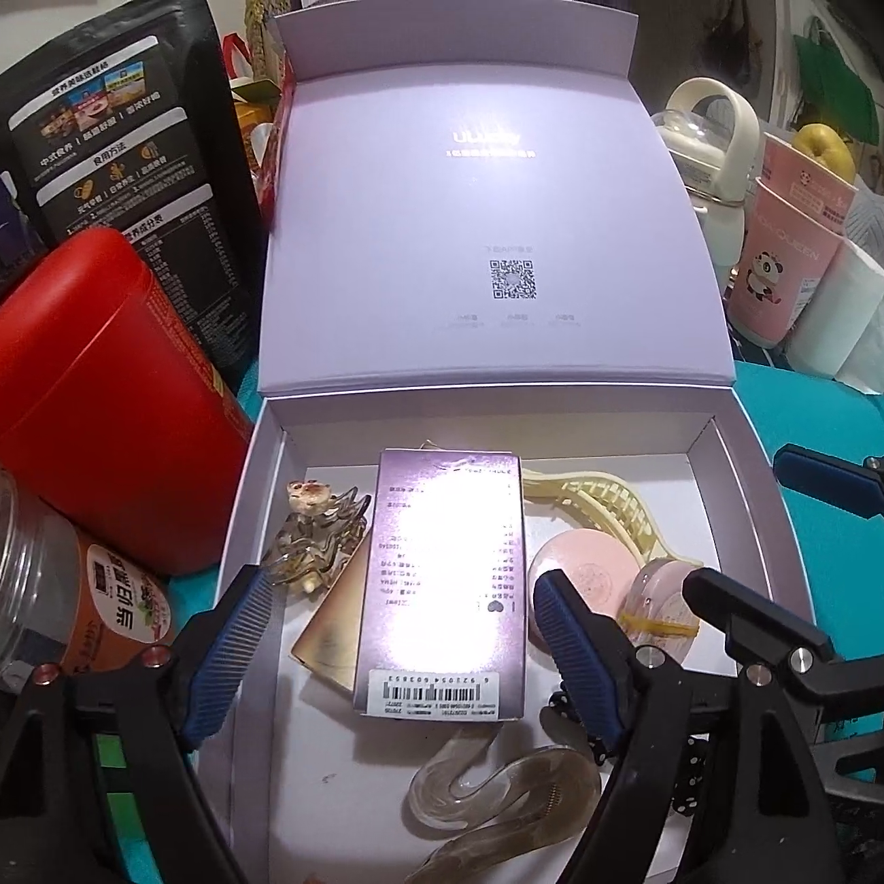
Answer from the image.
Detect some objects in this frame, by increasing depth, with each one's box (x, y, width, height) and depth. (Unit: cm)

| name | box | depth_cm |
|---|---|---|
| purple cosmetic box | [354, 449, 173, 273] | 11.3 |
| pink round case | [527, 528, 112, 104] | 14.7 |
| white cardboard gift box | [198, 0, 614, 884] | 16.2 |

